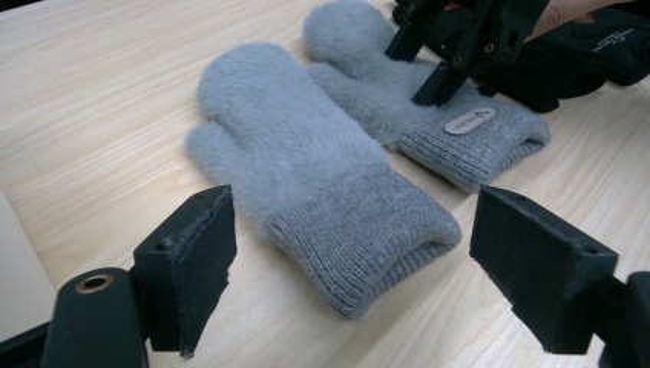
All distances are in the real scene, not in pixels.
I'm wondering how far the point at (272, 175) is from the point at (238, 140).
4.3cm
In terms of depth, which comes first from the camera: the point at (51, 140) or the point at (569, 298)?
The point at (569, 298)
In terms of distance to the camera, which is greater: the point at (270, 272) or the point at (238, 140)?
The point at (238, 140)
